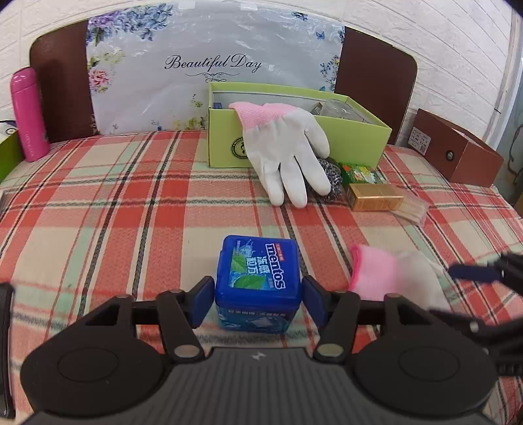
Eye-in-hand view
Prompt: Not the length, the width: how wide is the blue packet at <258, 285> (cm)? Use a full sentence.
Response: Side to side, the width of the blue packet at <258, 285> is about 4.7 cm.

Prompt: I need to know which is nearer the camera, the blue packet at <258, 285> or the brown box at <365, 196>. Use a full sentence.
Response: Between the brown box at <365, 196> and the blue packet at <258, 285>, the nearer to the camera turns out to be the blue packet.

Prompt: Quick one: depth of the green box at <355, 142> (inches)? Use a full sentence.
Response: The green box at <355, 142> sits 12.9 in from the camera.

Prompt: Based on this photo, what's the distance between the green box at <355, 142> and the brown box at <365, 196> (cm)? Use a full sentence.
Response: The segment joining the green box at <355, 142> and the brown box at <365, 196> has a length of 9.5 cm.

